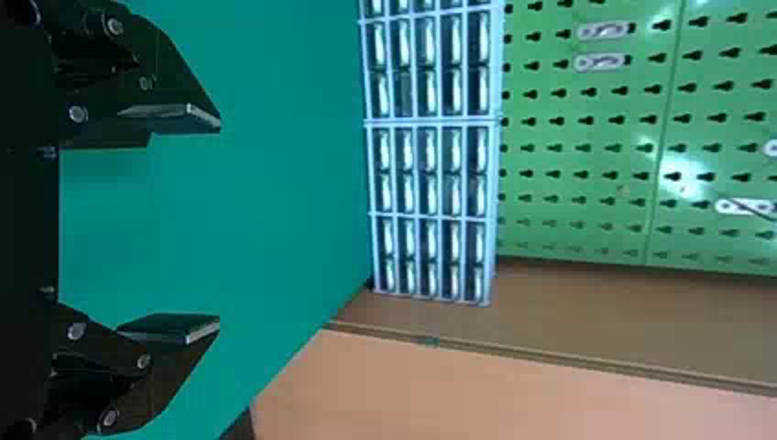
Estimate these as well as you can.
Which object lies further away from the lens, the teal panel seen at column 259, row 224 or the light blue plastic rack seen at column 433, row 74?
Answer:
The light blue plastic rack.
